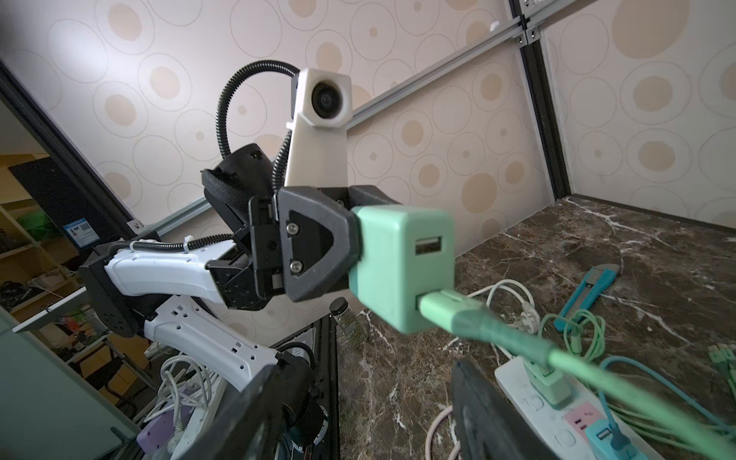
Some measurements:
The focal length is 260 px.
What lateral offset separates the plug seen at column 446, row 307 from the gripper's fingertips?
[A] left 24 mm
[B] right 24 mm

B

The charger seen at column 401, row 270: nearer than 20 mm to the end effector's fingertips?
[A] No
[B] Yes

A

